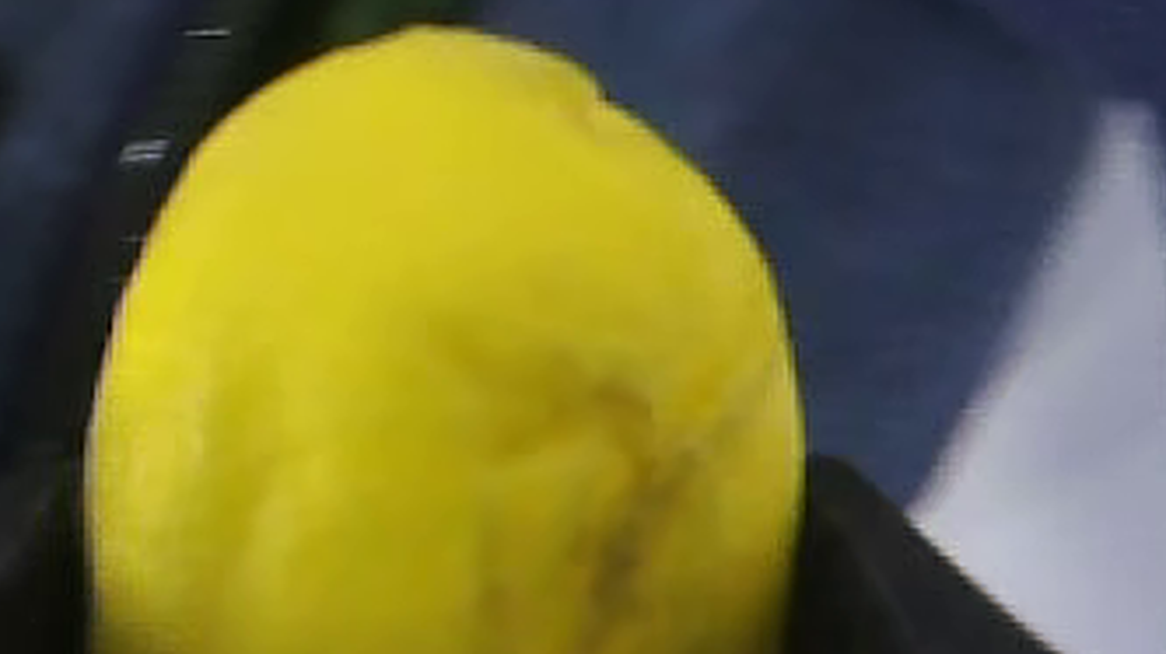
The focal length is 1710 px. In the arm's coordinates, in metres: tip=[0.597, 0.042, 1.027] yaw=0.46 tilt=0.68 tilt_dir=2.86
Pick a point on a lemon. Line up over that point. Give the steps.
Lemon: pixel (435, 641)
Going straight down, the gripper lands at: (418, 582)
Error right in the picture ≈ 0.012 m
Error up in the picture ≈ 0.001 m
Picture right, in the arm's axes = (cos(yaw), sin(yaw)) = (cos(0.46), sin(0.46)) = (0.896, 0.444)
Picture up, in the arm's axes = (-sin(yaw), cos(yaw)) = (-0.444, 0.896)
Move = error right × picture right + error up × picture up = 0.012 × (0.896, 0.444) + 0.001 × (-0.444, 0.896) = (0.010, 0.006) m
Goal = tip + move = (0.597, 0.042) + (0.010, 0.006) = (0.607, 0.048) m
Distance to move = √(0.010² + 0.006²) = 0.012 m
Lined up already (within 0.02 m)? 0.012 < 0.02, so yes
